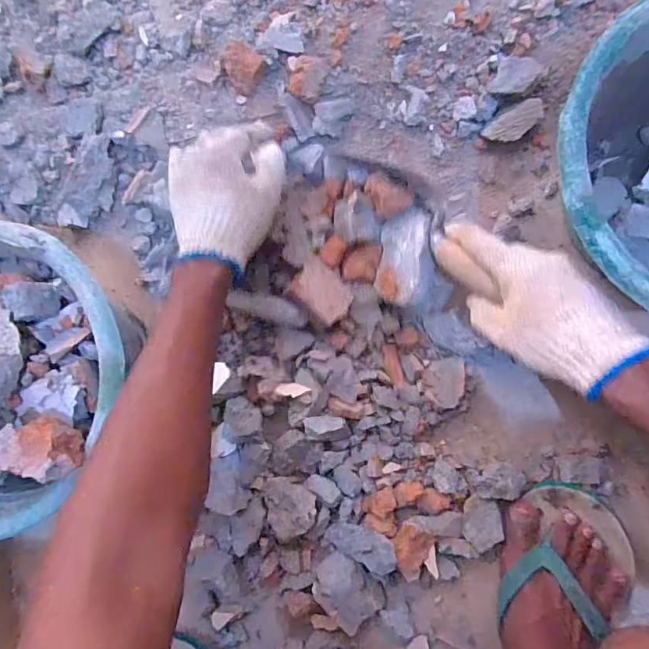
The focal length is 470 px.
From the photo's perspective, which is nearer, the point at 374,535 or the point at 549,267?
the point at 549,267

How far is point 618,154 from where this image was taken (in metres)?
0.464

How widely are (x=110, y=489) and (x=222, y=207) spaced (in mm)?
241

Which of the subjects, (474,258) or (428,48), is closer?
(474,258)

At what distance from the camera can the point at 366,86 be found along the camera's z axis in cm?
50.1

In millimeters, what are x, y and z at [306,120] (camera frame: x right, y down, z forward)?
(-20, -221, 503)

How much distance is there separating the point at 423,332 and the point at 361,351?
68 millimetres

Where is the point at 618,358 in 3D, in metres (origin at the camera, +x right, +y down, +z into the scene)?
(0.208, 0.024, 0.328)

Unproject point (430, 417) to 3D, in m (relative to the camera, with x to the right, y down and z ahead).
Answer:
(0.109, 0.096, 0.481)

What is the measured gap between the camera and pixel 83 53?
1.766 feet

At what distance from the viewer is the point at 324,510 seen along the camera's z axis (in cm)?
49.6

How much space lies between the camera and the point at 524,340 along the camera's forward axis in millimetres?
374

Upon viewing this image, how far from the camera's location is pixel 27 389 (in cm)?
37.1

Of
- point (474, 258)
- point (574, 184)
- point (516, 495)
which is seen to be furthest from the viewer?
point (516, 495)

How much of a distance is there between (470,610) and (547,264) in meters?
0.372

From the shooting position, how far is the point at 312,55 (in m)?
0.499

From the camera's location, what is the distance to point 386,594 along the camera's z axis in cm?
49.0

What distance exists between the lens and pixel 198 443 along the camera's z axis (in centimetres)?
33.5

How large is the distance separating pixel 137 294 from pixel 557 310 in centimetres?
44.4

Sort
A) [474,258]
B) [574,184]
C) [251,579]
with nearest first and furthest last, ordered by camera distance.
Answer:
[574,184] < [474,258] < [251,579]

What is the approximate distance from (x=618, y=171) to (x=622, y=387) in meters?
0.253

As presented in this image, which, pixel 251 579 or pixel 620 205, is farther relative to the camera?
pixel 251 579

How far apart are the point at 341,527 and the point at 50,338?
0.331m
